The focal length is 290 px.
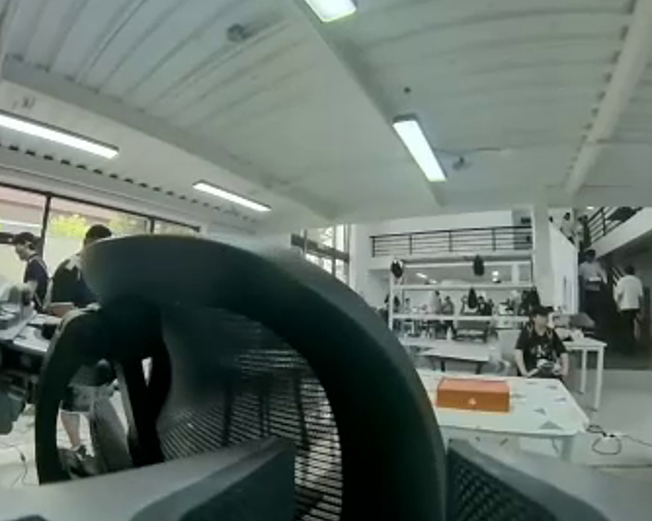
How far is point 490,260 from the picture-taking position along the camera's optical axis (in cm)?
370.6

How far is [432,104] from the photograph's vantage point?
234.5cm

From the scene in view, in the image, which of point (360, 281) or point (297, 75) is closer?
point (297, 75)

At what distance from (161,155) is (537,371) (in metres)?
4.760

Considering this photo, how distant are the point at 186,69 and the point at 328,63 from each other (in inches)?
43.09

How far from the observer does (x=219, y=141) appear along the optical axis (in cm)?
318.9

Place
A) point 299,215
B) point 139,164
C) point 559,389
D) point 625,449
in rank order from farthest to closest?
point 299,215 → point 139,164 → point 625,449 → point 559,389

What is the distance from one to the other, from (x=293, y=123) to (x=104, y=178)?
3064mm

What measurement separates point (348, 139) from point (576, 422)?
3073 millimetres

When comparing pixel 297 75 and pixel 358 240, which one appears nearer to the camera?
pixel 297 75

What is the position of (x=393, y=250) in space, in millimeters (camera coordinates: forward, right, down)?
(5383, 1243, -196)

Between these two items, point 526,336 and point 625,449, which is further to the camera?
point 526,336

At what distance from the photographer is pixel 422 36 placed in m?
1.661

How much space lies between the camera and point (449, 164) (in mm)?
3403

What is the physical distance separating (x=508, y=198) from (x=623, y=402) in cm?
311.5

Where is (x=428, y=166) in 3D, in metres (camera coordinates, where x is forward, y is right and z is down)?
(2.738, 0.977, -0.937)

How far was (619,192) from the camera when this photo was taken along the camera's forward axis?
111.52 inches

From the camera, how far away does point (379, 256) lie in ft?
17.931

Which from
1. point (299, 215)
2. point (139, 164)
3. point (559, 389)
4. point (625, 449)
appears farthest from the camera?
point (299, 215)

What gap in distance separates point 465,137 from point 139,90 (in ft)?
10.063

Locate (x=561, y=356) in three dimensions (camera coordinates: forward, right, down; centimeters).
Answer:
(225.9, 232.0, 90.5)

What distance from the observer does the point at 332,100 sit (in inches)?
96.68

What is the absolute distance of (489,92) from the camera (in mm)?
2050
